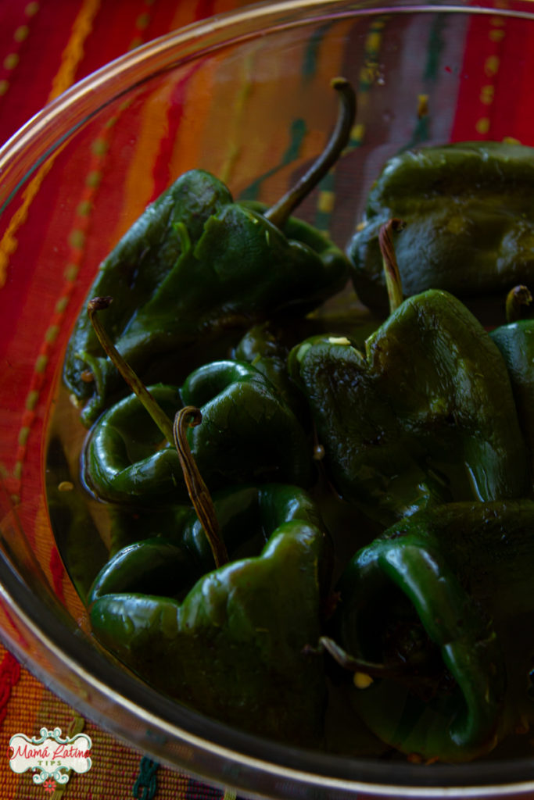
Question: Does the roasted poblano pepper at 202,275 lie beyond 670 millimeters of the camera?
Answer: no

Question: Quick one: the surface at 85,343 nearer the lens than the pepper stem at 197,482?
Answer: no

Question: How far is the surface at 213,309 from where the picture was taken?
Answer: approximately 419 millimeters

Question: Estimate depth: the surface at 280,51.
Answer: approximately 476 millimeters

